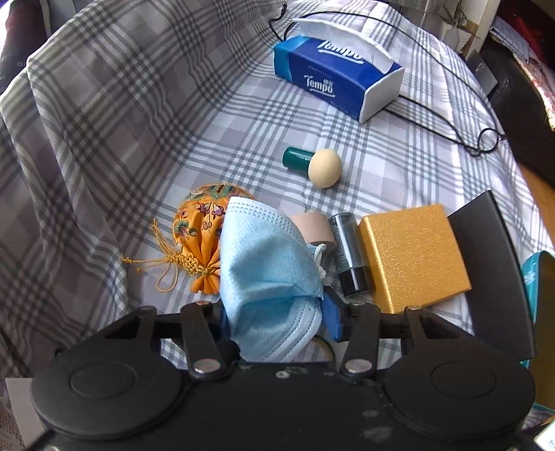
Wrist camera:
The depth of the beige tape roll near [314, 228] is 19.3 cm.
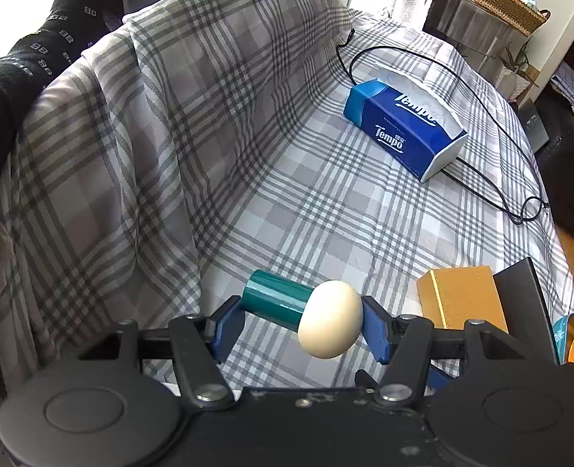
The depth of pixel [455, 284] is 28.3 cm.
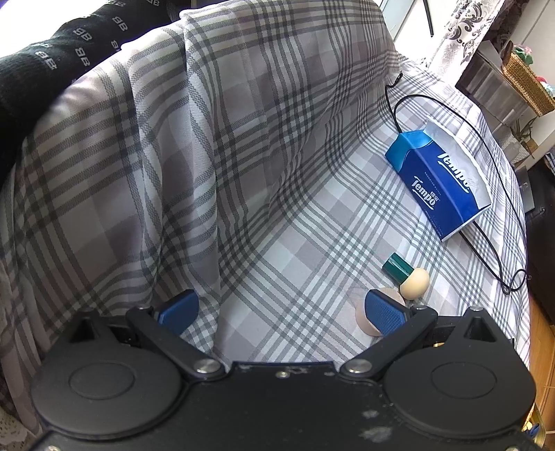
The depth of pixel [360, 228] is 30.4 cm.
